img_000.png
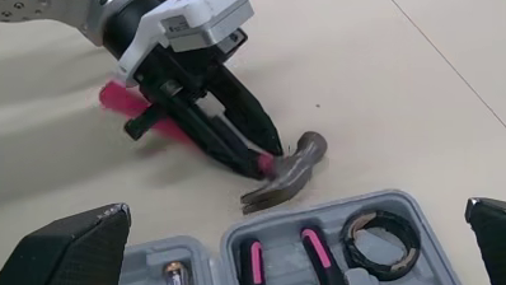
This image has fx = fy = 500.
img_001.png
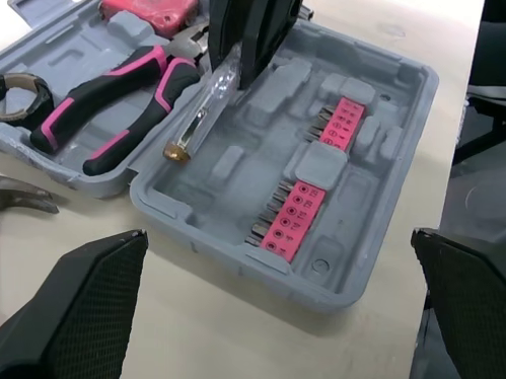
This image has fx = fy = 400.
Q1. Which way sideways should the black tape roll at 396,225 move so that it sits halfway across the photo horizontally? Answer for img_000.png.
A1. left

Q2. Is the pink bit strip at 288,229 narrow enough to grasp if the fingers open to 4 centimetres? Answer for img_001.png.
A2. yes

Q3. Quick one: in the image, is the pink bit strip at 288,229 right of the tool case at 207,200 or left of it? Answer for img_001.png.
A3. right

